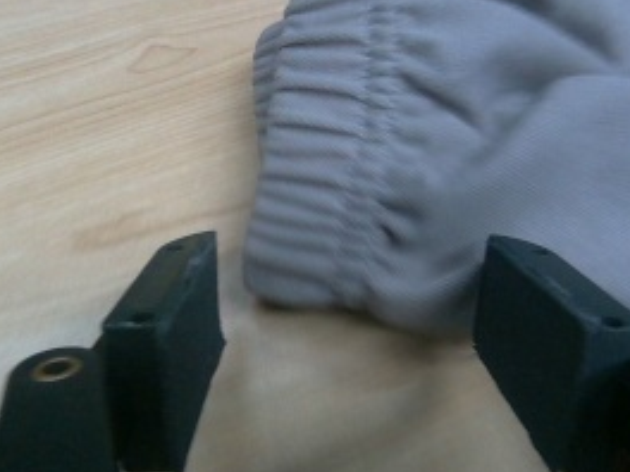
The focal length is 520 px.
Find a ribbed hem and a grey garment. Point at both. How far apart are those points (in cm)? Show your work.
Ribbed hem: at (325, 77), depth ≈ 10.9 cm
Grey garment: at (564, 108), depth ≈ 11.2 cm
Difference in the image plane ≈ 5.2 cm
Depth difference = 11.2 - 10.9 = 0.3 cm
Distance = √(difference in the image plane² + depth difference²) = √(5.2² + 0.3²) = 5.2 cm
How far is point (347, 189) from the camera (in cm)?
9.9
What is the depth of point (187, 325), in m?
0.079
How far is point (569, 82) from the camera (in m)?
0.118
